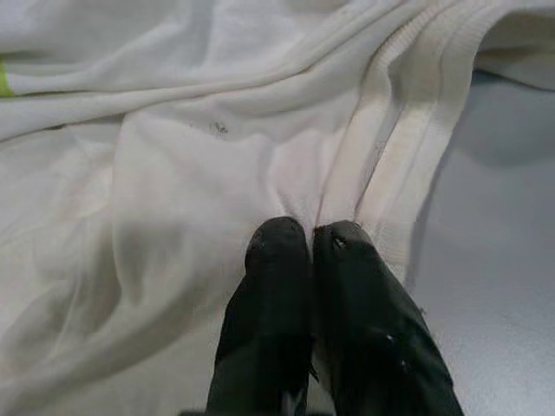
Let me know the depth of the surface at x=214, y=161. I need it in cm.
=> 10.7 cm, roughly.
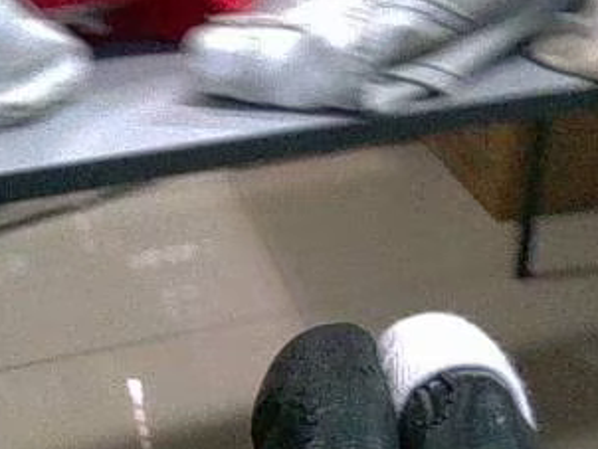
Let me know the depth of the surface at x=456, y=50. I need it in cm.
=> 40.0 cm, roughly.
